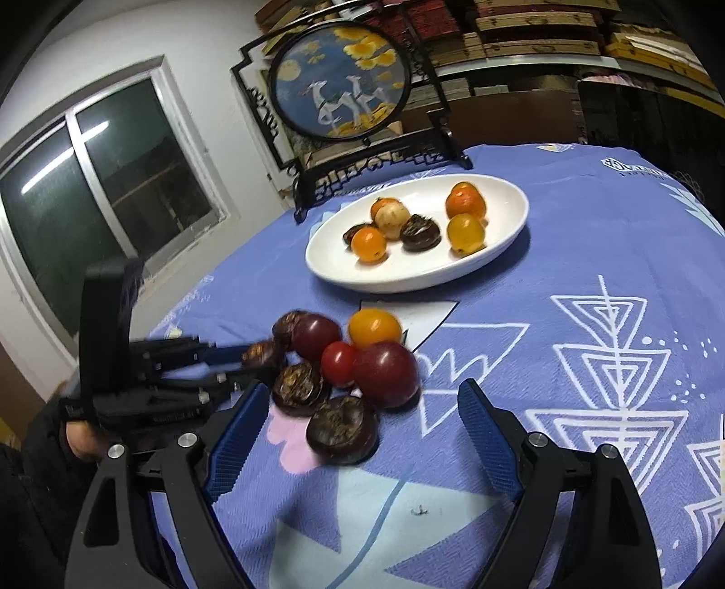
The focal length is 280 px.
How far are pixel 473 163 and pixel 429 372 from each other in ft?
1.707

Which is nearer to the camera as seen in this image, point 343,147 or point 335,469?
point 335,469

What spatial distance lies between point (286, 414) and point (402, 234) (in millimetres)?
205

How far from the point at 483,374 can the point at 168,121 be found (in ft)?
5.647

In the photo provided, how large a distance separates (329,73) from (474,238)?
1.674 feet

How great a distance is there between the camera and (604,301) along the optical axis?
0.151m

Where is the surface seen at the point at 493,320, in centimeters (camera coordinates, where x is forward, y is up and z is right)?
(18.7, -0.8, 9.3)

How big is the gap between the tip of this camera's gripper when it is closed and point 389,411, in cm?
4.5

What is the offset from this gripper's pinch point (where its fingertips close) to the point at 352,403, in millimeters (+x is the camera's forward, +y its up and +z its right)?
(21, -17, -8)

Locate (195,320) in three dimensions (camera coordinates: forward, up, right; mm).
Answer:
(370, -18, -257)

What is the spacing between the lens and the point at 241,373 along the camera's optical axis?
185mm

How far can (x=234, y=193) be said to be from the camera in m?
1.298

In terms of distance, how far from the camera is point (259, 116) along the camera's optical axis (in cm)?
47.9

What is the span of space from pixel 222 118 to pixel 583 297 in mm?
1690

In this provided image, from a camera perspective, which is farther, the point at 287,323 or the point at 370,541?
the point at 287,323

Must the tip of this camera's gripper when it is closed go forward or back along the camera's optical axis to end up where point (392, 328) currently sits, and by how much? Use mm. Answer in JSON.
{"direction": "forward", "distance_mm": 55}

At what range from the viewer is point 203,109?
3.326 ft

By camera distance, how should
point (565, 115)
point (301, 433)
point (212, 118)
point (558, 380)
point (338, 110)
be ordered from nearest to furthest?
point (558, 380)
point (301, 433)
point (338, 110)
point (565, 115)
point (212, 118)

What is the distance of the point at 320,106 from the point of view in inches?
18.89

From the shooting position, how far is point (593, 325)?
0.466 feet

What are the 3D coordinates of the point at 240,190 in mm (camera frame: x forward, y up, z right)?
(1319, 643, -679)

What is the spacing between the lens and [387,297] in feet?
0.822

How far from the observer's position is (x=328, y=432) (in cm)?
14.1

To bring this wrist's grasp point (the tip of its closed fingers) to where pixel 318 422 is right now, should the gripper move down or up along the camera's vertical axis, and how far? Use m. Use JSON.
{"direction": "down", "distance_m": 0.028}

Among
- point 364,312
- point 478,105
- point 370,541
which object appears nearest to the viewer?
point 370,541

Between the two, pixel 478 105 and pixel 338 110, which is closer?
pixel 338 110

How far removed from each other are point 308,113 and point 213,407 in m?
0.594
